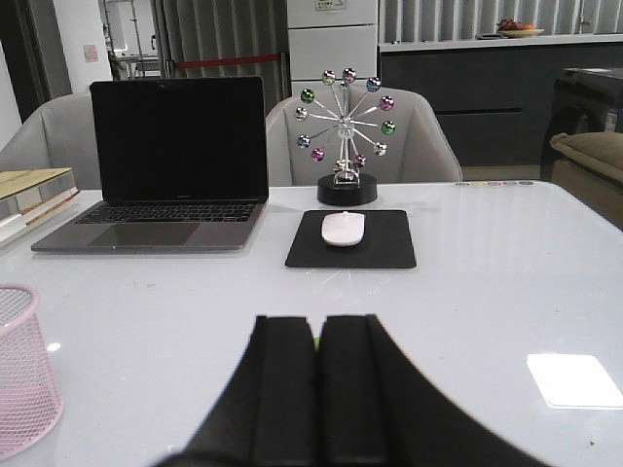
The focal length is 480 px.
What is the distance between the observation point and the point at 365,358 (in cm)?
10.1

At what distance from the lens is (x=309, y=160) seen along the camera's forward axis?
3.538 feet

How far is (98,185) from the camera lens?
49.46 inches

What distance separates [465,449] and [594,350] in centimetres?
42.5

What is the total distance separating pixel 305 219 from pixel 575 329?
0.406 m

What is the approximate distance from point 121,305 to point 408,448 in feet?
1.689

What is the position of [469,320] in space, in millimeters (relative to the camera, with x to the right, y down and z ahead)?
(159, 97, 474)

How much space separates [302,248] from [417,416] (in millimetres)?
568

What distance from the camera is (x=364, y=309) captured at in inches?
19.85

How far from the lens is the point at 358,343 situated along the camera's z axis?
0.346 ft

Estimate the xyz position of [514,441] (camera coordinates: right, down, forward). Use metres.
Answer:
(0.143, 0.152, 0.336)

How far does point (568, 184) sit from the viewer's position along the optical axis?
151.5 cm

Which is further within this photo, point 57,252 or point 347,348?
point 57,252

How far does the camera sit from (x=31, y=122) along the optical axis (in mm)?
1188

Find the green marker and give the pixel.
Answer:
(315, 342)

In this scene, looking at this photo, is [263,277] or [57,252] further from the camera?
[57,252]

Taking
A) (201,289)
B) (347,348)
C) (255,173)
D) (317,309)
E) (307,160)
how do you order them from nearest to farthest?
1. (347,348)
2. (317,309)
3. (201,289)
4. (255,173)
5. (307,160)

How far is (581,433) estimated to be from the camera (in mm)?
340
